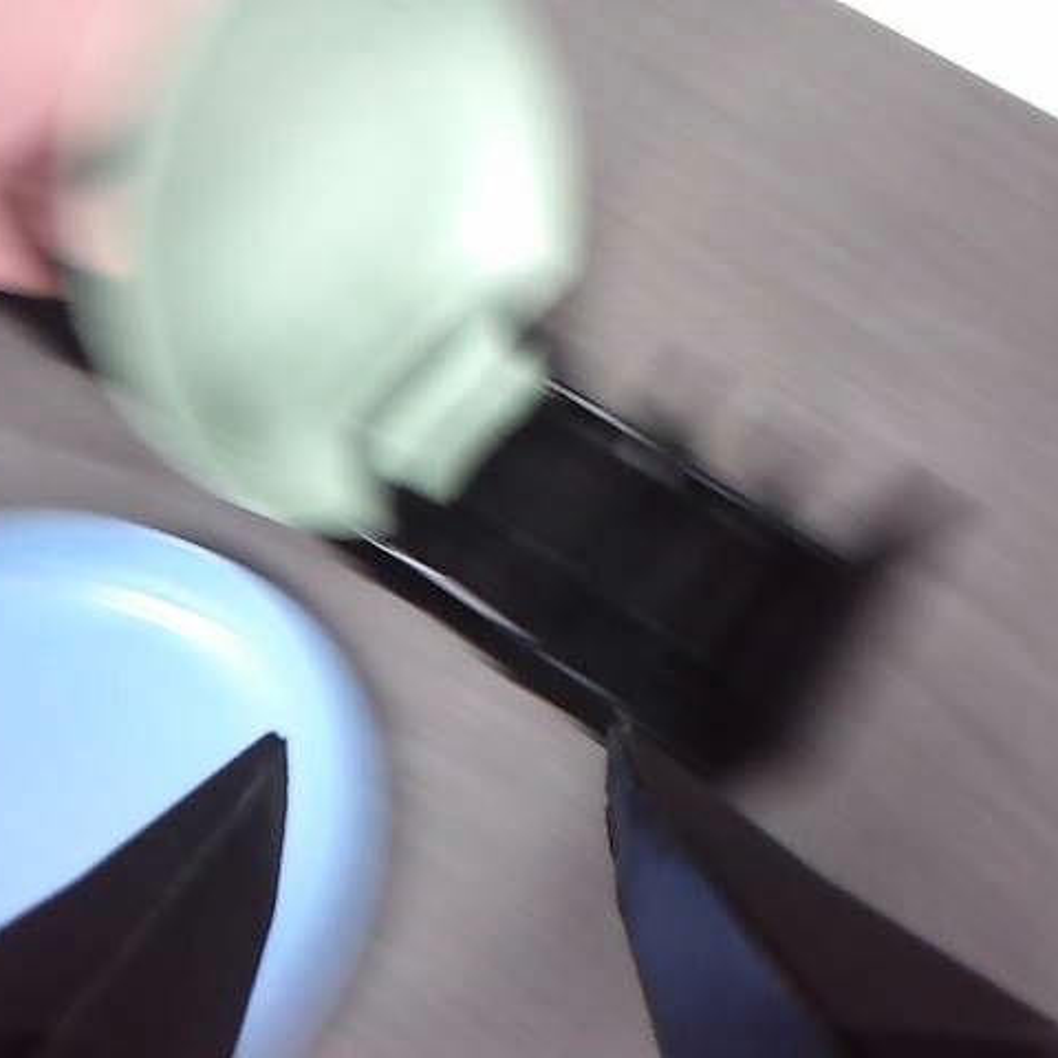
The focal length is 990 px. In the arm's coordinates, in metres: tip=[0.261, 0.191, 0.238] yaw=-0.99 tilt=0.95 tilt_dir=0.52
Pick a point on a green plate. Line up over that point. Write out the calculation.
Green plate: at (316, 265)
Where the gripper would land: (378, 1008)
Offset right in the image ≈ -0.035 m
Offset up in the image ≈ 0.224 m
Image right, in the arm's axes = (cos(yaw), sin(yaw)) = (cos(-0.99), sin(-0.99)) = (0.549, -0.836)
Image up, in the arm's axes = (-sin(yaw), cos(yaw)) = (0.836, 0.549)
Move = offset right × image right + offset up × image up = -0.035 × (0.549, -0.836) + 0.224 × (0.836, 0.549) = (0.168, 0.152) m
New position = tip + move = (0.261, 0.191) + (0.168, 0.152) = (0.429, 0.343) m
Length of the move = √(0.168² + 0.152²) = 0.227 m
Lined up already (within 0.02 m)? 0.227 ≥ 0.02, so no
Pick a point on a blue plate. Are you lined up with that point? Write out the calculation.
Blue plate: at (29, 752)
Where the gripper would land: (378, 1008)
Offset right in the image ≈ -0.115 m
Offset up in the image ≈ 0.071 m
Image right, in the arm's axes = (cos(yaw), sin(yaw)) = (cos(-0.99), sin(-0.99)) = (0.549, -0.836)
Image up, in the arm's axes = (-sin(yaw), cos(yaw)) = (0.836, 0.549)
Move = offset right × image right + offset up × image up = -0.115 × (0.549, -0.836) + 0.071 × (0.836, 0.549) = (-0.004, 0.135) m
New position = tip + move = (0.261, 0.191) + (-0.004, 0.135) = (0.257, 0.326) m
Length of the move = √((-0.004)² + 0.135²) = 0.135 m
Lined up (within 0.02 m)? 0.135 ≥ 0.02, so no
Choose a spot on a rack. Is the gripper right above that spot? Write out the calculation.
Rack: at (651, 574)
Where the gripper would land: (378, 1008)
Offset right in the image ≈ 0.093 m
Offset up in the image ≈ 0.142 m
Image right, in the arm's axes = (cos(yaw), sin(yaw)) = (cos(-0.99), sin(-0.99)) = (0.549, -0.836)
Image up, in the arm's axes = (-sin(yaw), cos(yaw)) = (0.836, 0.549)
Move = offset right × image right + offset up × image up = 0.093 × (0.549, -0.836) + 0.142 × (0.836, 0.549) = (0.170, 0.000) m
New position = tip + move = (0.261, 0.191) + (0.170, 0.000) = (0.431, 0.191) m
Length of the move = √(0.170² + 0.000²) = 0.170 m
Lined up (within 0.02 m)? 0.170 ≥ 0.02, so no
